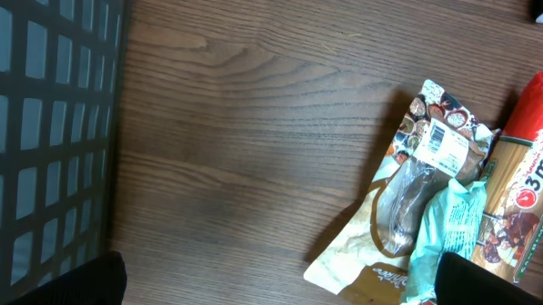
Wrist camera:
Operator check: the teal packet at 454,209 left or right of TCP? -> right
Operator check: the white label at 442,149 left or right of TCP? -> right
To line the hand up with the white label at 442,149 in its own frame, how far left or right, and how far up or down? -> 15.1 centimeters right, 3.4 centimeters down
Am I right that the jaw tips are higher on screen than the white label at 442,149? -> no
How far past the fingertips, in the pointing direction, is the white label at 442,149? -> 17.7 centimeters
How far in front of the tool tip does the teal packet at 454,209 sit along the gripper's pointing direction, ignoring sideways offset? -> 14.8 centimeters
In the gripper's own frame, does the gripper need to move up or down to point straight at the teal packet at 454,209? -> down
